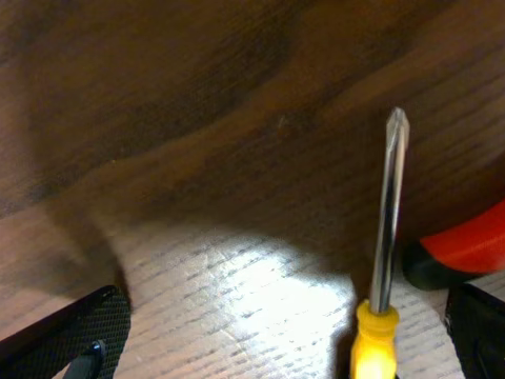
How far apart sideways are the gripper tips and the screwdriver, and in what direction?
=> 1.0 in right
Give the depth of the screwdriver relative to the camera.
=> 3.6 in
